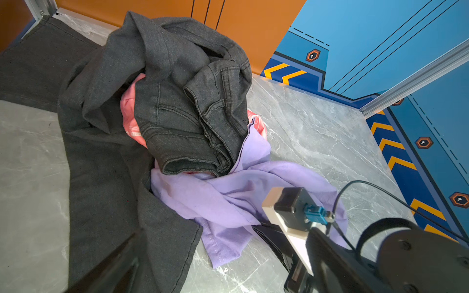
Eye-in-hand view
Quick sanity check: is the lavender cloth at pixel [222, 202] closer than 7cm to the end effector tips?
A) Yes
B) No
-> B)
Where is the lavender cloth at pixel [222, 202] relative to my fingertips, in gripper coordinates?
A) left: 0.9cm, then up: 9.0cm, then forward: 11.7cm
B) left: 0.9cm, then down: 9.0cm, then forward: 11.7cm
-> B)
